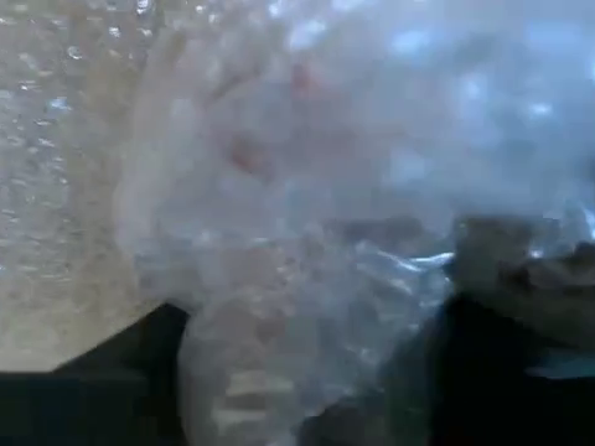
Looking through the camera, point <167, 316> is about 7.4 centimeters away.
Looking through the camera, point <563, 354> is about 6.3 centimeters away.
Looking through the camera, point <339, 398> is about 7.7 centimeters away.
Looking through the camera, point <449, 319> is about 7.9 centimeters away.
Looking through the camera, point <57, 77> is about 9.8 centimeters away.
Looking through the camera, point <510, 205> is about 8.9 centimeters away.
